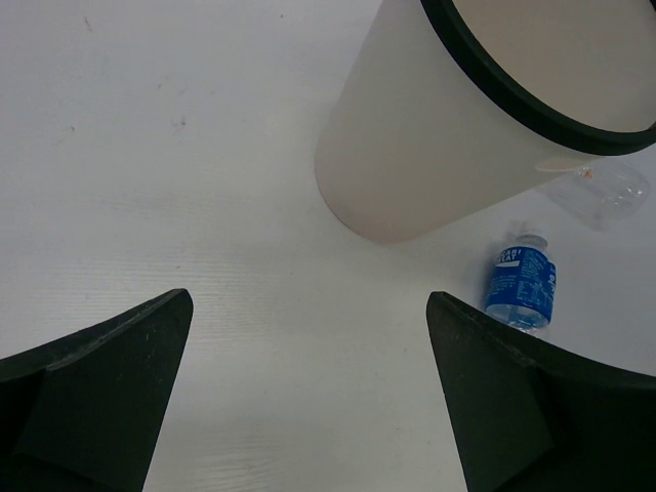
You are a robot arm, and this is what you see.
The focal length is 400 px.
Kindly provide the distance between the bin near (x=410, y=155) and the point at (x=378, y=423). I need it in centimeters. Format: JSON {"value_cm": 24.6}
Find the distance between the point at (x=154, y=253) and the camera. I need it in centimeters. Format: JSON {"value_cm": 34.7}
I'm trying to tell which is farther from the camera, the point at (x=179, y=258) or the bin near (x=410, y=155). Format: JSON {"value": "point at (x=179, y=258)"}
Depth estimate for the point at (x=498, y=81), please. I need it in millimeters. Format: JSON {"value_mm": 185}
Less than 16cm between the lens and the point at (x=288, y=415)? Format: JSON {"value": false}
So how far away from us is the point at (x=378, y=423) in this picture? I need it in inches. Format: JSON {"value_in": 14.5}
